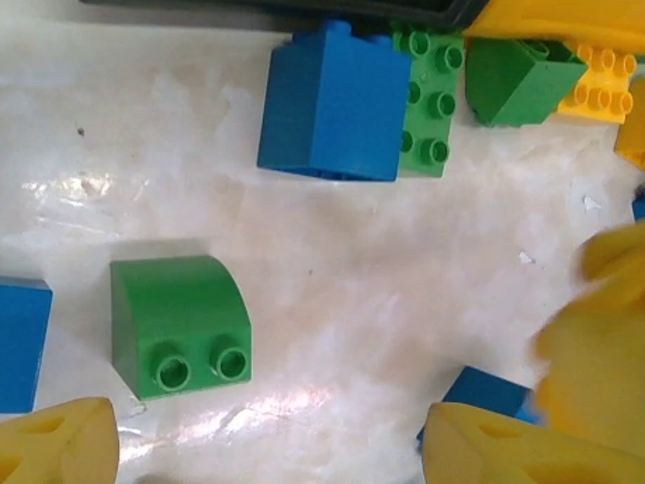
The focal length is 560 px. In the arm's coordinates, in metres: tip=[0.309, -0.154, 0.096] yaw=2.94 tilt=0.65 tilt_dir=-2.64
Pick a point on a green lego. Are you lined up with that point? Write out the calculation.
Green lego: pixel (180, 324)
Going straight down, the gripper lands at: (166, 355)
Error right in the picture: about 0.005 m
Error up in the picture: about 0.007 m
Picture right, in the arm's axes = (cos(yaw), sin(yaw)) = (cos(2.94), sin(2.94)) = (-0.980, 0.200)
Picture up, in the arm's axes = (-sin(yaw), cos(yaw)) = (-0.200, -0.980)
Move = error right * picture right + error up * picture up = 0.005 * (-0.980, 0.200) + 0.007 * (-0.200, -0.980) = (-0.006, -0.006) m
New position = tip + move = (0.309, -0.154) + (-0.006, -0.006) = (0.303, -0.160) m
Distance to move = sqrt((-0.006)^2 + (-0.006)^2) = 0.008 m
Lined up (within 0.02 m)? 0.008 < 0.02, so yes
